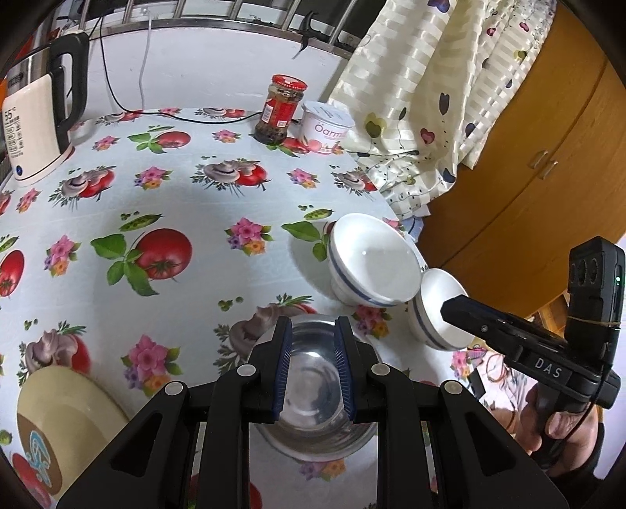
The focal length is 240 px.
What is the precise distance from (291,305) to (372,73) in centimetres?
61.3

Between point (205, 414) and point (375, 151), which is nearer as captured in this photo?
point (205, 414)

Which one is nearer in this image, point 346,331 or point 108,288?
point 346,331

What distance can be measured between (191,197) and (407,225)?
2.282 ft

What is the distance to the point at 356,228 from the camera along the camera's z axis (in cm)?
26.5

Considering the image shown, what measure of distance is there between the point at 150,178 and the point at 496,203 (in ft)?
3.462

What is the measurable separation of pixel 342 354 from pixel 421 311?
0.179 metres

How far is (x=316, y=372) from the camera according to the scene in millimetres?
218

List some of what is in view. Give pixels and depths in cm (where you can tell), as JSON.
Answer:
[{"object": "red-lidded jar", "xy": [280, 109], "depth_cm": 36.0}, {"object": "steel bowl", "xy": [313, 387], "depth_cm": 20.8}, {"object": "single bowl", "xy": [430, 325], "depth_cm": 22.9}, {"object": "kettle", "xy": [35, 129]}, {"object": "wooden cabinet", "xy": [527, 156]}, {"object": "cream plate", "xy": [66, 422]}]

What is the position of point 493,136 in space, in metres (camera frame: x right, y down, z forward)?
(0.730, -0.509, 0.656)

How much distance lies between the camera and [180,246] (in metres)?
0.236

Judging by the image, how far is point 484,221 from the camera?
77.0 centimetres

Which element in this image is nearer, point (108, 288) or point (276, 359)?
point (276, 359)

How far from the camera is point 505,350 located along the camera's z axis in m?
0.107

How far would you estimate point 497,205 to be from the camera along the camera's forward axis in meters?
0.711

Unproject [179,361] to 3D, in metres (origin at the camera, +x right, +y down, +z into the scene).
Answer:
(-0.115, 0.086, 0.175)

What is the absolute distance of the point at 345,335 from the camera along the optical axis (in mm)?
103

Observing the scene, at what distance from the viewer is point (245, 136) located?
1.355 feet
